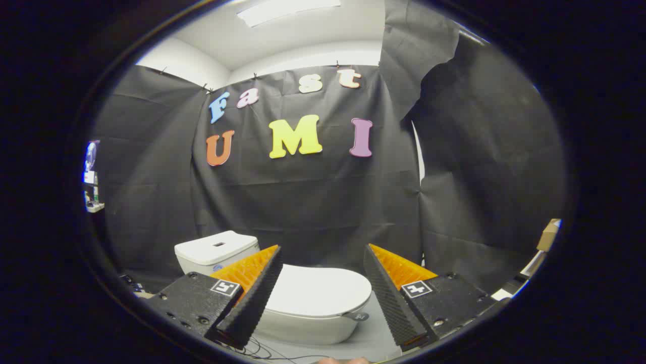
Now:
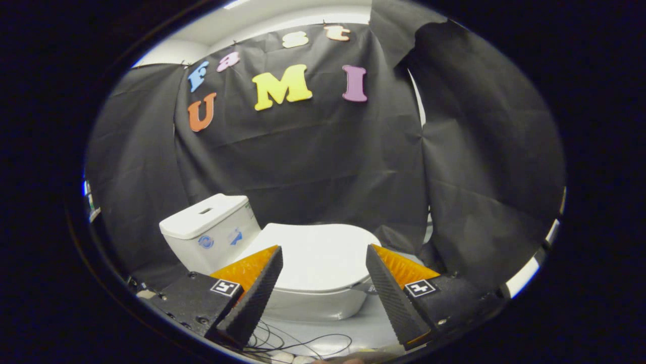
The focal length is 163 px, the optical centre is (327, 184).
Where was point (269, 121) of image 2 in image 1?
[282, 170]
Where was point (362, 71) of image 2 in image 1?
[369, 124]
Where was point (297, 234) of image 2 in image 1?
[298, 272]
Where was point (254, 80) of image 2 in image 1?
[271, 125]
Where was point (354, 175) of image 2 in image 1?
[355, 226]
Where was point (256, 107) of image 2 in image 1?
[271, 155]
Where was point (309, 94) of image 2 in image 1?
[319, 148]
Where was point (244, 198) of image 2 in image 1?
[254, 239]
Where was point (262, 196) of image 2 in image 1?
[270, 238]
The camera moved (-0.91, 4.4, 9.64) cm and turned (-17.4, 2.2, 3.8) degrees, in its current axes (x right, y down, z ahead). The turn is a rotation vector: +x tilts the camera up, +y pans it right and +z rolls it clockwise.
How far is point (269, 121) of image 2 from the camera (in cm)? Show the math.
Same point in image 1: (282, 170)
Lens distortion: too large to triangulate
Depth by eye ~ 92.9 cm
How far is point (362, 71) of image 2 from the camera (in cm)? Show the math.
Same point in image 1: (369, 124)
Lens distortion: too large to triangulate
Depth by eye ~ 76.0 cm
